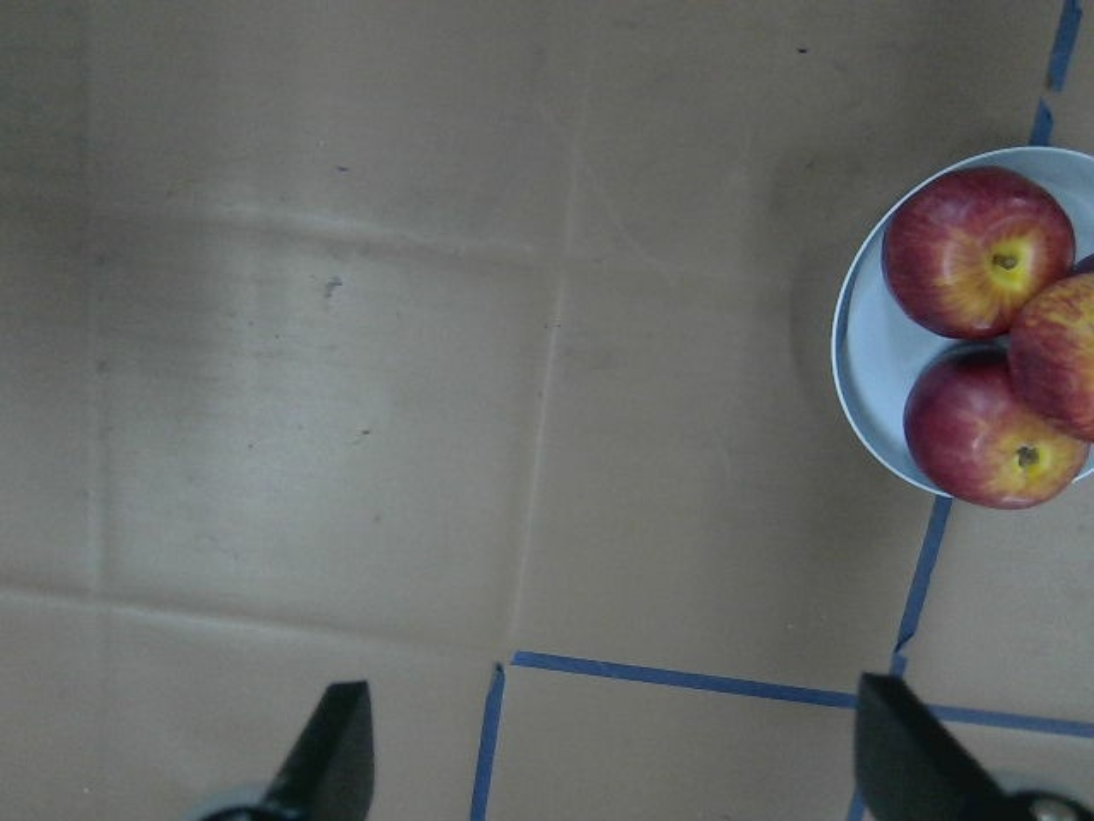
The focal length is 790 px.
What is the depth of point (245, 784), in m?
0.502
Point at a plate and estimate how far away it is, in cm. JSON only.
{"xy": [879, 349], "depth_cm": 41.6}
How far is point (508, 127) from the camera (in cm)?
40.2
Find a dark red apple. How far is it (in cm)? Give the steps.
Pixel: (1053, 325)
Endpoints: (1051, 286), (1051, 419)
Apparent size = 419 − 286 = 133 px
True size ≈ 5.9 cm
Distance = focal length × true size / apparent size = 790 × 5.9 / 133 = 35.0 cm
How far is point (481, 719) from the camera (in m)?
0.486
